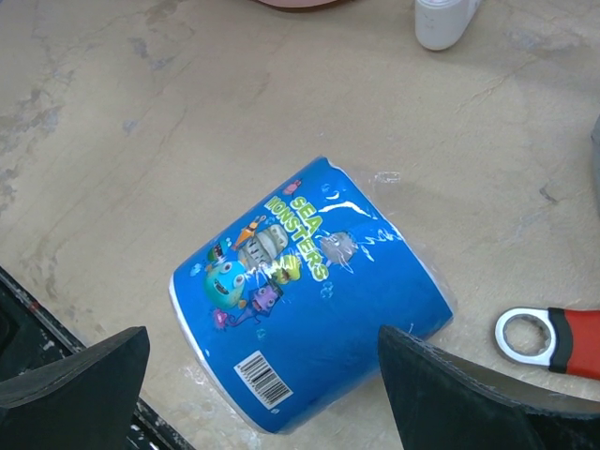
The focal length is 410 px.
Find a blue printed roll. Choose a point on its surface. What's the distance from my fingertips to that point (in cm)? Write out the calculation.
Where the fingertips would meet: at (259, 330), depth ≈ 14.6 cm
Blue printed roll: at (309, 276), depth ≈ 17.1 cm
Forward = object depth − fingertip depth = 17.1 − 14.6 = 2.5 cm
Right of the fingertips ≈ 2.1 cm
Down from the fingertips ≈ -1.7 cm
Distance = √(forward² + right² + down²) = √(2.5² + 2.1² + (-1.7)²) = 3.7 cm
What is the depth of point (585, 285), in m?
0.23
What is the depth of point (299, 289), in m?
0.17
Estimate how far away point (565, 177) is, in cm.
24.4
